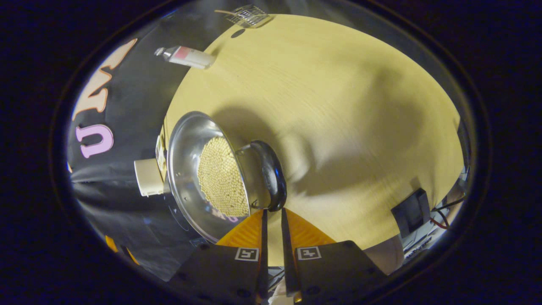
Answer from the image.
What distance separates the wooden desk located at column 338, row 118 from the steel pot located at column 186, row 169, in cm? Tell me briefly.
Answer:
Looks like 33 centimeters.
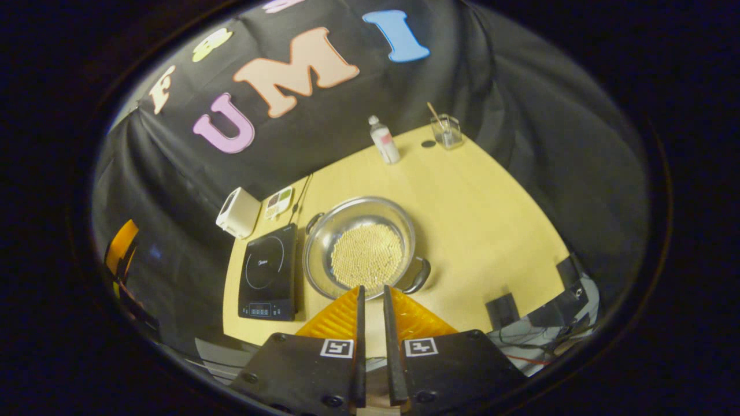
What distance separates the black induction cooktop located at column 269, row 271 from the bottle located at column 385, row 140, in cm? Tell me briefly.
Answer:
Looks like 58 centimeters.
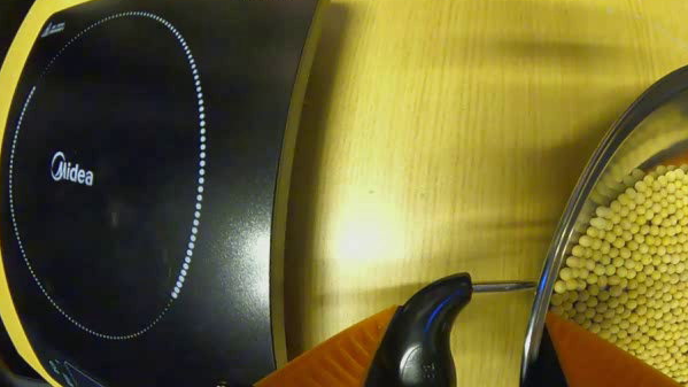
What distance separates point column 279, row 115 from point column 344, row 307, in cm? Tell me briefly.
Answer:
Looks like 11 centimeters.
